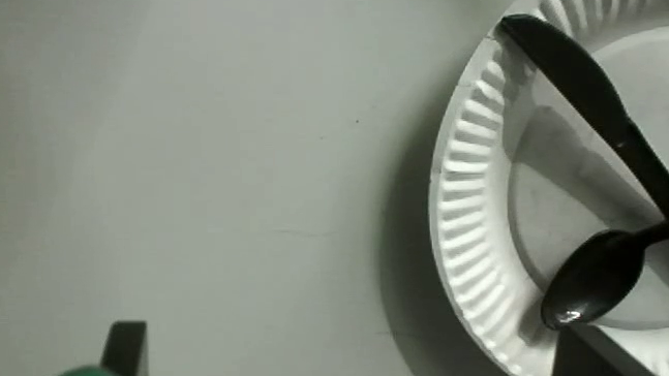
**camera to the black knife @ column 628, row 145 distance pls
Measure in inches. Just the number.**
14.1

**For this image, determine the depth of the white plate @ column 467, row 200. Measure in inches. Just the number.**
14.4

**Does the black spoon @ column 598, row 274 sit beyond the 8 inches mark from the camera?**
Yes.

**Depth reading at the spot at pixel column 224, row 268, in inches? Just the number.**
14.0

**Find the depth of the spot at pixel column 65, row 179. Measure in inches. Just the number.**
13.3

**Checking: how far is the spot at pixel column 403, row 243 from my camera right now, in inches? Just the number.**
14.4

